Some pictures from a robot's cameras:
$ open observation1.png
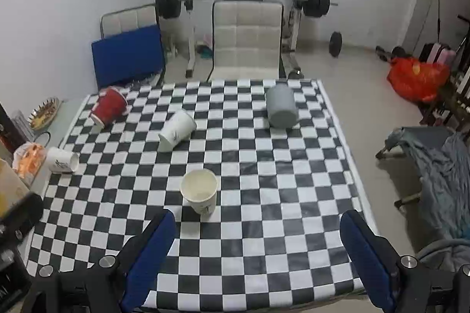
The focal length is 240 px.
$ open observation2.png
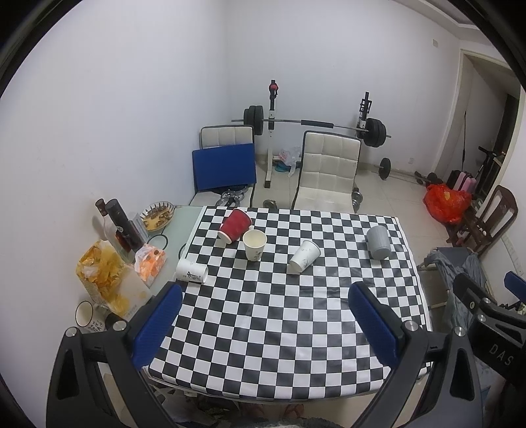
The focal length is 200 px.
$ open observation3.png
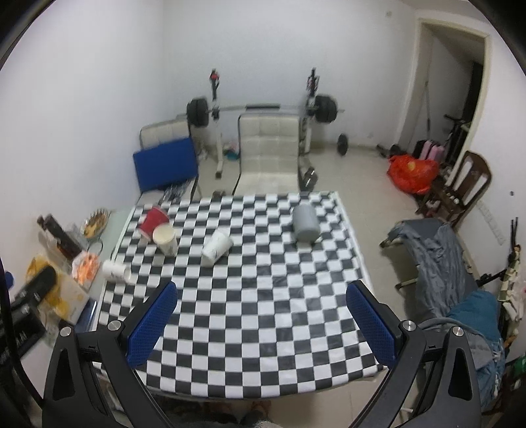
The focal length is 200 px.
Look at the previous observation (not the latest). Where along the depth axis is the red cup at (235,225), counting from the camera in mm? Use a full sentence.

The picture puts the red cup at (235,225) at a depth of 703 mm.

